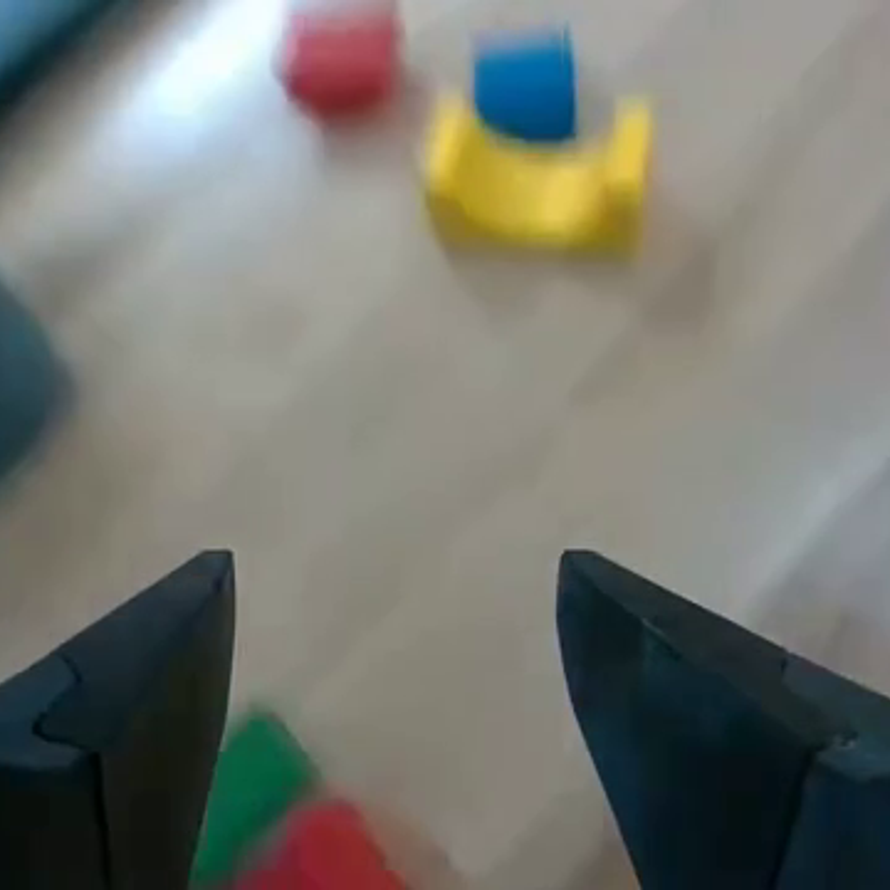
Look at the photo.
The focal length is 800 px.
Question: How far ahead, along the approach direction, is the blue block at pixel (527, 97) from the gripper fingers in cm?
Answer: 17.3 cm

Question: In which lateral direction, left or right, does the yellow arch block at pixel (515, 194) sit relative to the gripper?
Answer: Right

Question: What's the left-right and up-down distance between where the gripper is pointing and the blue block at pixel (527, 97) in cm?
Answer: 5.0 cm to the right, 7.4 cm up

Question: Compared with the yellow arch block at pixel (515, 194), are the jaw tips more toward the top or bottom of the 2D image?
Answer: Bottom

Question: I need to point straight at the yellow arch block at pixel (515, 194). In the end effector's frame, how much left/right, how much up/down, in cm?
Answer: 4.5 cm to the right, 4.6 cm up

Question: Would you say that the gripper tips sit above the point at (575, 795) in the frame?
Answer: Yes

